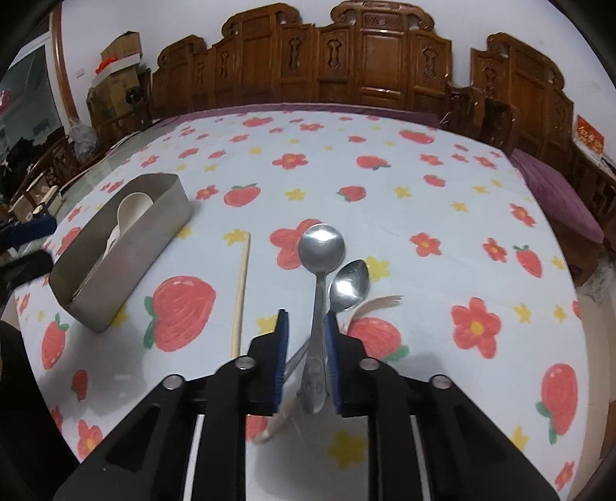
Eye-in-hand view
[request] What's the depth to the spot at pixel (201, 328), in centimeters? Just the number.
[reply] 17.8
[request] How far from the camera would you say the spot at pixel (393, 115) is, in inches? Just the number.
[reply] 33.2
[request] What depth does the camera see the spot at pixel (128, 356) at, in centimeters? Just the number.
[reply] 15.8
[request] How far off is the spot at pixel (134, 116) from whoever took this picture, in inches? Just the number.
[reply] 48.4
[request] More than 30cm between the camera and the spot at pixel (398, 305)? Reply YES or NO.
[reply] NO
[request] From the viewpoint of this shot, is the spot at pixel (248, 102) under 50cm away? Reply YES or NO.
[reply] NO
